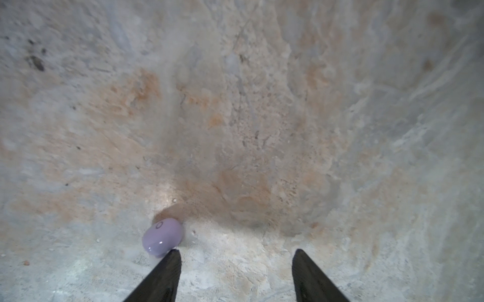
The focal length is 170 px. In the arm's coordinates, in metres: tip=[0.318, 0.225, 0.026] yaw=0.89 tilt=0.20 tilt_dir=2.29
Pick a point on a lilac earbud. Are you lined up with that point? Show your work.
Lilac earbud: pixel (163, 236)
Spot straight below the gripper: (230, 243)
Error right in the picture ≈ -0.037 m
Error up in the picture ≈ 0.011 m
Picture right, in the arm's axes = (cos(yaw), sin(yaw)) = (cos(0.89), sin(0.89)) = (0.629, 0.777)
Picture up, in the arm's axes = (-sin(yaw), cos(yaw)) = (-0.777, 0.629)
Move = error right × picture right + error up × picture up = -0.037 × (0.629, 0.777) + 0.011 × (-0.777, 0.629) = (-0.032, -0.022) m
Goal = tip + move = (0.318, 0.225) + (-0.032, -0.022) = (0.286, 0.203) m
Length of the move = √((-0.032)² + (-0.022)²) = 0.039 m
Lined up (within 0.02 m)? 0.039 ≥ 0.02, so no
